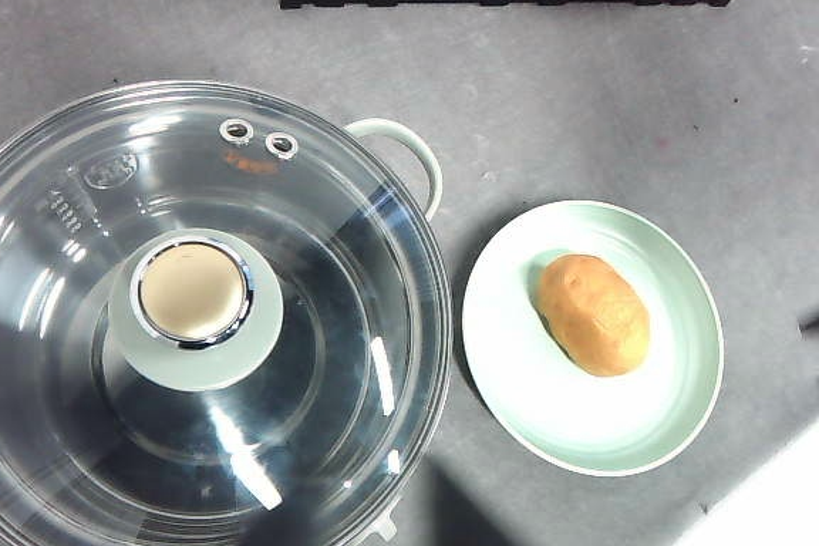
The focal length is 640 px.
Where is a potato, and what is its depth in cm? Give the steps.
Location: (596, 314)
Edges: (546, 268), (641, 362)
Span in pixels = √((641 - 546)² + (362 - 268)²) = 134 px
Physical span ≈ 9.2 cm
Distance = focal length · physical span / span in pixels = 640 · 9.2 / 134 = 43.9 cm
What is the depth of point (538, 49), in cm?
55.1
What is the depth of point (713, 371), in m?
0.49
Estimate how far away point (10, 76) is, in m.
0.46
